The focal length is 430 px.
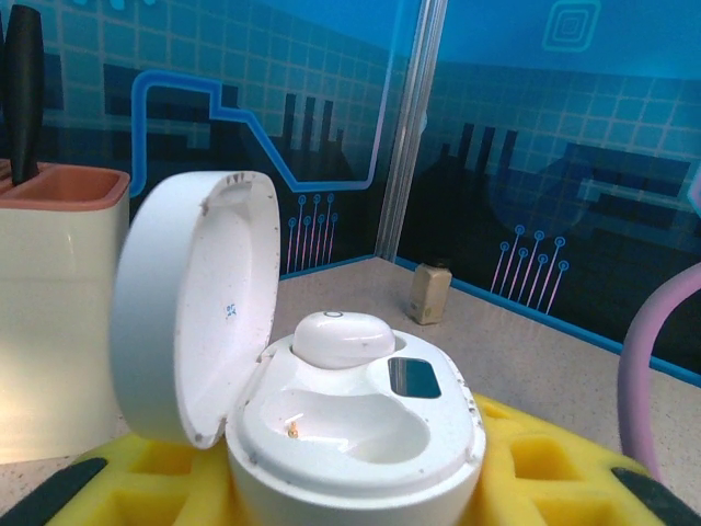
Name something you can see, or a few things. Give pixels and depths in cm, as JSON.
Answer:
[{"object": "case", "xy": [351, 439], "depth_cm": 6.2}]

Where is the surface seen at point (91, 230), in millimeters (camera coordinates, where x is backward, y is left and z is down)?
(-273, 167, -20)

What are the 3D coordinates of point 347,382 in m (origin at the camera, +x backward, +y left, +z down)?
(-0.074, 0.000, 0.021)

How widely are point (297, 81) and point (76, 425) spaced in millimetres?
542

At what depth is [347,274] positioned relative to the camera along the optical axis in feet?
2.612

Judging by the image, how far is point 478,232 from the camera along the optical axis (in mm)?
848

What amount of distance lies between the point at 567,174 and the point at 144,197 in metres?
0.666

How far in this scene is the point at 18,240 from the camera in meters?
0.257

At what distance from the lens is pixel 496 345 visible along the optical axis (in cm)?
61.6

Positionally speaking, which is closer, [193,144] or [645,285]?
[193,144]

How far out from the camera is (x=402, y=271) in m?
0.866

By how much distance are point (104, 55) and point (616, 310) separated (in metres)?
0.818

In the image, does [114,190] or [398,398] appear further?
[114,190]

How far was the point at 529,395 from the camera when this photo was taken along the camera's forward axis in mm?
509

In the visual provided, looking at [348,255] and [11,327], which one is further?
[348,255]

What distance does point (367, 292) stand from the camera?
73.1 cm

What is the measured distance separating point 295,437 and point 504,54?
854 mm

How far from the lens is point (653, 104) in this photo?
2.091 feet
